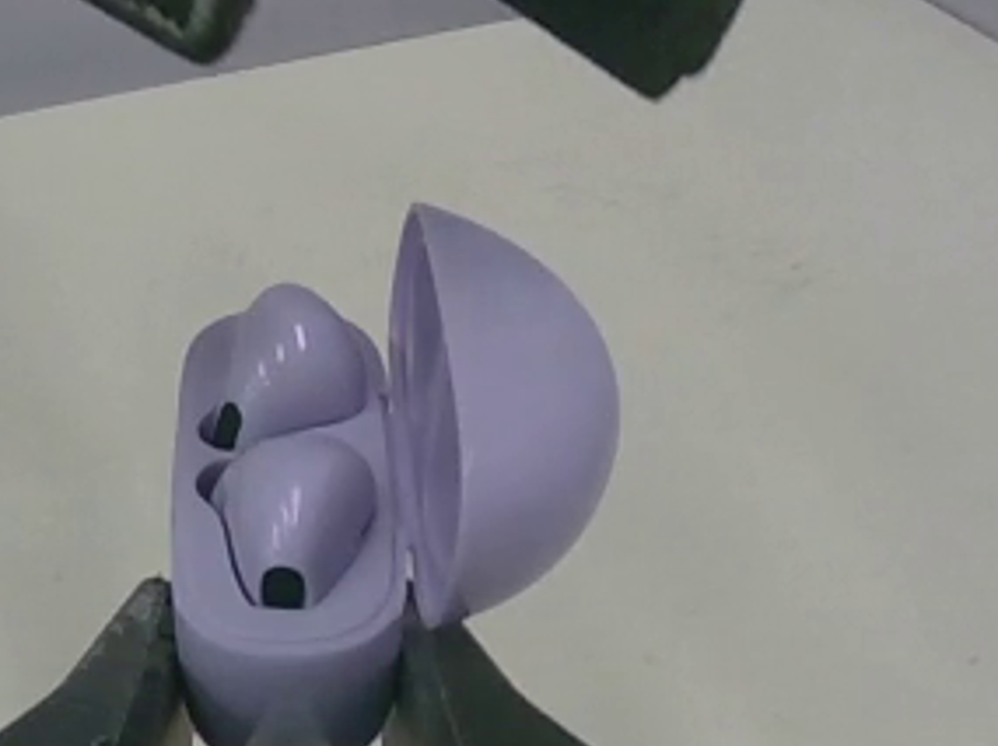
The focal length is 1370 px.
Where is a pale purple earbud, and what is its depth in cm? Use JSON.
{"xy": [295, 495], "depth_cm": 11.8}
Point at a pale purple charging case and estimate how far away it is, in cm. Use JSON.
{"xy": [491, 432], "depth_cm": 10.8}
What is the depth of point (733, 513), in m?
0.46
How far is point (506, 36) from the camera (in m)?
0.74
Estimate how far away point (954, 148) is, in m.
0.64
